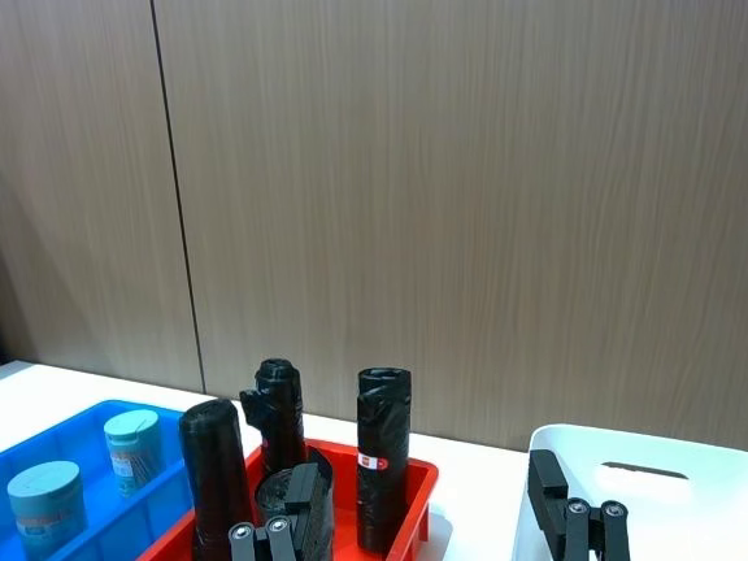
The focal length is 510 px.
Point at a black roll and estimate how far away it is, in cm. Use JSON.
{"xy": [382, 386], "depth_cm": 42.1}
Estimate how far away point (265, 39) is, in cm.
56.7
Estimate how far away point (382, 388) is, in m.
0.419
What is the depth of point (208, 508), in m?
0.373
